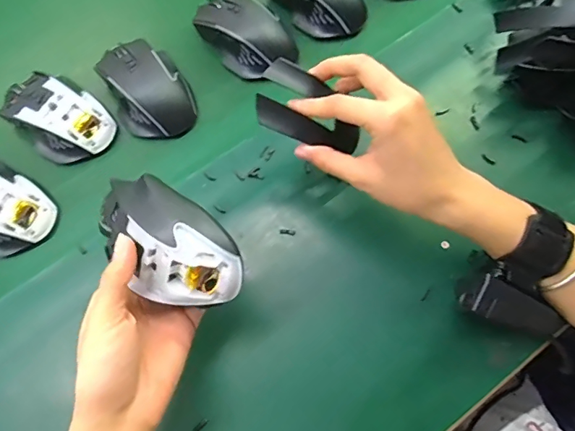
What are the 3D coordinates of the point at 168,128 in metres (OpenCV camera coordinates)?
(-0.114, -0.083, 0.430)

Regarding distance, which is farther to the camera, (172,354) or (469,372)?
(469,372)

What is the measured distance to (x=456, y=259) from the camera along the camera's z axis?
1.273 ft

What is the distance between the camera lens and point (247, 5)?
0.457 m

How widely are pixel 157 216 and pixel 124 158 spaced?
0.179 metres

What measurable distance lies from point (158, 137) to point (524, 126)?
0.351 meters

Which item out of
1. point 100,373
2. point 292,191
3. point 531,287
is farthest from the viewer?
point 292,191

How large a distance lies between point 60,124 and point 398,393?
1.231ft

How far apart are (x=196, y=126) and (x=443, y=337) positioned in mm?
294

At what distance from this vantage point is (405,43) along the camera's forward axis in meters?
0.523

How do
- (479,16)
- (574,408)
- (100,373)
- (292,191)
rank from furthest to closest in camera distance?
(574,408) → (479,16) → (292,191) → (100,373)

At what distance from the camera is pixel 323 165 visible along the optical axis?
343 mm

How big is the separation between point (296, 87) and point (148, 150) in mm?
174

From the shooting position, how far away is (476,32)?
48.7cm

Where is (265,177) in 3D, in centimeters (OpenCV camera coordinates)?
(-2.0, -3.5, 41.8)

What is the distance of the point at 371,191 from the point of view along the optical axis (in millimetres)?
332

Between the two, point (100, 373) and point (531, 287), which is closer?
point (100, 373)

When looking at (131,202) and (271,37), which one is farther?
(271,37)

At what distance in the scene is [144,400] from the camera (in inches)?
10.70

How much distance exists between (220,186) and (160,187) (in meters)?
0.117

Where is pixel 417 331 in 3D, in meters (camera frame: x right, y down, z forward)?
(0.107, 0.096, 0.377)

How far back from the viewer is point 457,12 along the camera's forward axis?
0.486 meters

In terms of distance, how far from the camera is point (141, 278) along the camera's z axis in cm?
29.4
